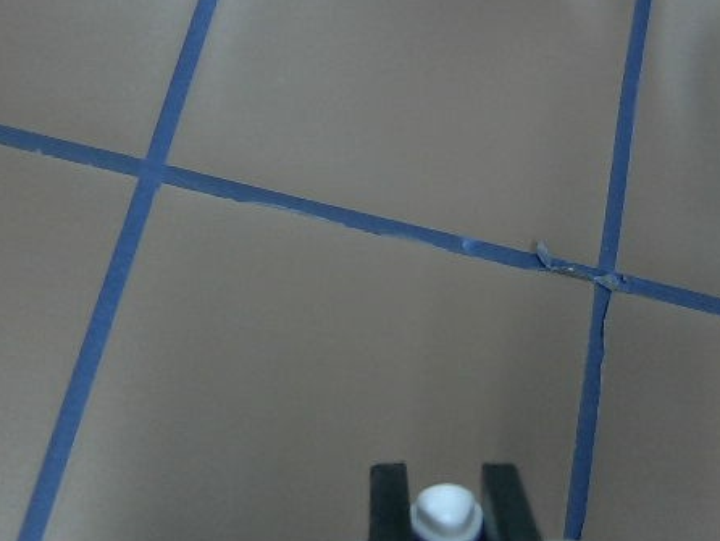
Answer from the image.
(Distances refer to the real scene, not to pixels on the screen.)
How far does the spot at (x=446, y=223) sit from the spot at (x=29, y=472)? 23.2 cm
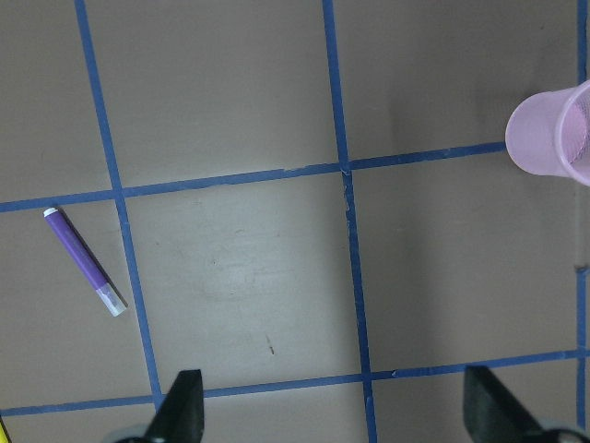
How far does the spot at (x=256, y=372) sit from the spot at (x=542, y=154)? 36.5 cm
